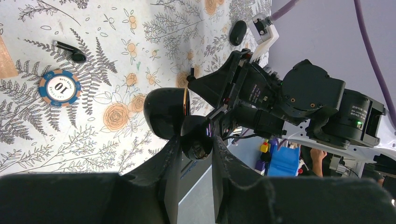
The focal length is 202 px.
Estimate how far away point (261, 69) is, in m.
0.289
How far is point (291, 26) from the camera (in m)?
0.687
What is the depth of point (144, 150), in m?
0.342
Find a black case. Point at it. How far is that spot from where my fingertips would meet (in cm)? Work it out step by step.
Where the fingertips would meet: pixel (195, 139), depth ≈ 14.9 cm
Black case: pixel (163, 112), depth ≈ 12.6 cm
Ahead = object depth − fingertip depth = 12.6 − 14.9 = -2.3 cm
Right of the fingertips ≈ -2.0 cm
Down from the fingertips ≈ -2.0 cm
Total distance = √(ahead² + right² + down²) = √((-2.3)² + (-2.0)² + (-2.0)²) = 3.6 cm
